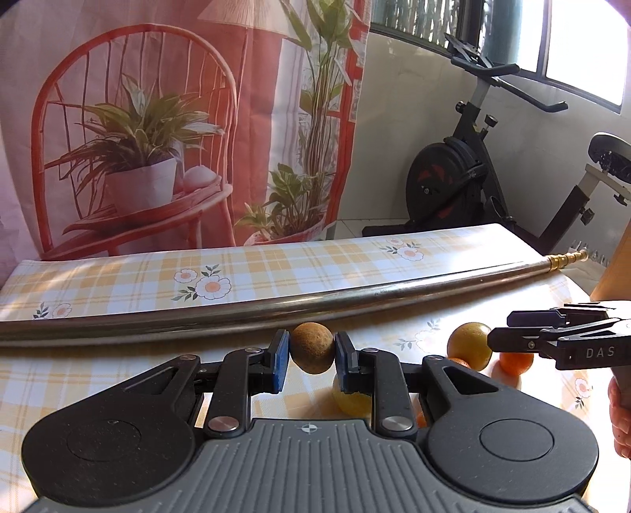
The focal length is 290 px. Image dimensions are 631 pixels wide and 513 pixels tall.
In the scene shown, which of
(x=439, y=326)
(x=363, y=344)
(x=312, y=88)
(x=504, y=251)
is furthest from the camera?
(x=312, y=88)

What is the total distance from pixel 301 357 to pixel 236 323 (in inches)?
4.73

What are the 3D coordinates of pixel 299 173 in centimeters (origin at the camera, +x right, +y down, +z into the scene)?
(-3.0, -25.9, 78.9)

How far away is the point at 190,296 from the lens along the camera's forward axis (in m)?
0.29

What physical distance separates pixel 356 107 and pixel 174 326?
891mm

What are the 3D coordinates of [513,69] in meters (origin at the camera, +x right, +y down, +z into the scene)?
(0.590, -0.571, 0.553)

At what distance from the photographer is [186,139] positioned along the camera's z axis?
475 mm

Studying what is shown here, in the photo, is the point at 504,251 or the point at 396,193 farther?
the point at 396,193

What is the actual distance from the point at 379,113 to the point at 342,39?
0.63 meters

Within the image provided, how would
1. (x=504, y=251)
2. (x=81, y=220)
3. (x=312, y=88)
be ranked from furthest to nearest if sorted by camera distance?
(x=312, y=88)
(x=504, y=251)
(x=81, y=220)

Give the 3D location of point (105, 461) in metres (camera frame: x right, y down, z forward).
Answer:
(-0.041, 0.039, 0.039)

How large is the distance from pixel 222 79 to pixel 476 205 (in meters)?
0.98

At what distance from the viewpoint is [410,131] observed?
4.307 ft

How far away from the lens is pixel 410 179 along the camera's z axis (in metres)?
1.36

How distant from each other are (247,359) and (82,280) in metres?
0.31

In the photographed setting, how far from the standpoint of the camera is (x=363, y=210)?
148.2cm

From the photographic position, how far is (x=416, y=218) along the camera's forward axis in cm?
133.2

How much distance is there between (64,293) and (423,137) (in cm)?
156.1

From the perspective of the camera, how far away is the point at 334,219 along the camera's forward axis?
1.07 metres

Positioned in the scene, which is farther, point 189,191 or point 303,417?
point 189,191

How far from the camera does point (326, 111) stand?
75.1 centimetres

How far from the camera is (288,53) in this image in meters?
0.54

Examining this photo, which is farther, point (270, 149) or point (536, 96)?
point (536, 96)
